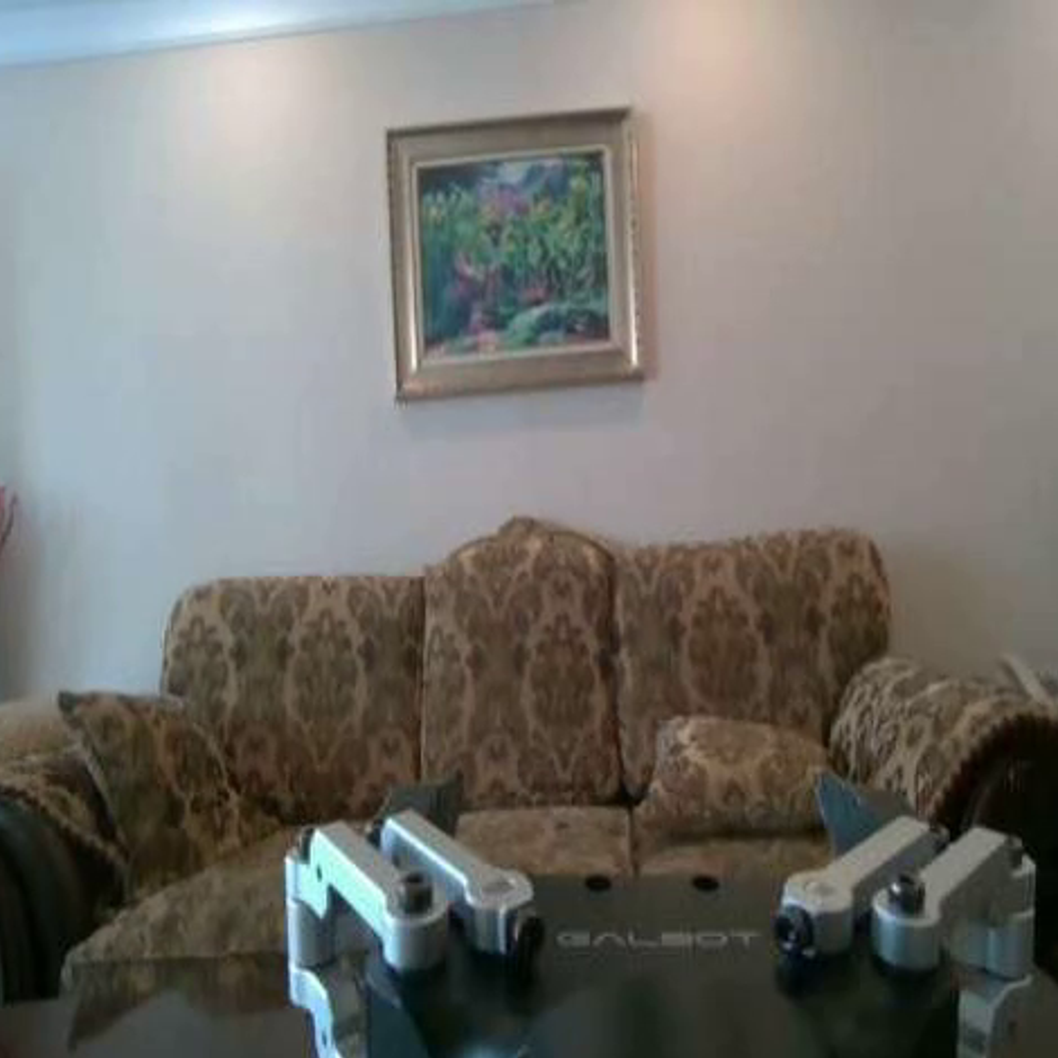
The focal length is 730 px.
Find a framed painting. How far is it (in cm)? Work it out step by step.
Position in the image: (512, 212)
Endpoints: (392, 259), (635, 250)
Apparent span = sqrt((635 - 392)^2 + (259 - 250)^2) = 243 px
Real span: about 77.2 cm
Distance from the camera = focal length * real span / apparent span = 730 * 77.2 / 243 = 231.9 cm
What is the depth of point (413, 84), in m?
2.356
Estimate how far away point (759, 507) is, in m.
2.280
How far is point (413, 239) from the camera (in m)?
2.327
